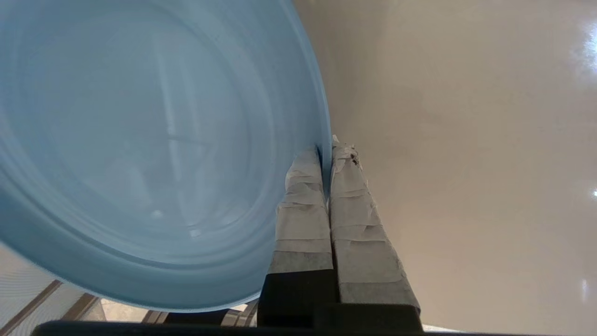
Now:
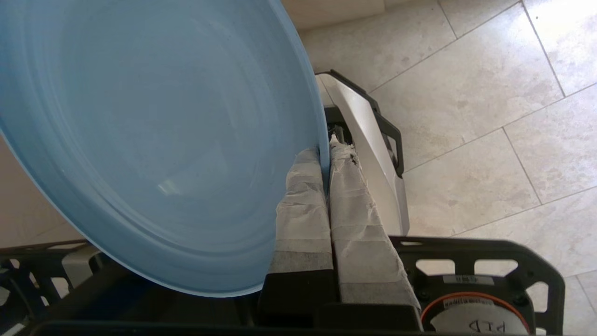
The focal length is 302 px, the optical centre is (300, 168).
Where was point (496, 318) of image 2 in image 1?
out of view
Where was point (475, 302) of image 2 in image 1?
out of view
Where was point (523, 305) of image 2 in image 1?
out of view
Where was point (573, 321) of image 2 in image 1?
out of view
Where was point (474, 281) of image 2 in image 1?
out of view
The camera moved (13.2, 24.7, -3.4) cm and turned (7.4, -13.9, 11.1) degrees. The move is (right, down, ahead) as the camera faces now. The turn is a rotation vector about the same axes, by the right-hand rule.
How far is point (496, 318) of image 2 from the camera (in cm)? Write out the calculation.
Match in image 1: out of view, so can't triangulate
Depth ≈ 25.1 cm
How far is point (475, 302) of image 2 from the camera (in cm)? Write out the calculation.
Match in image 1: out of view, so can't triangulate
Depth ≈ 26.6 cm
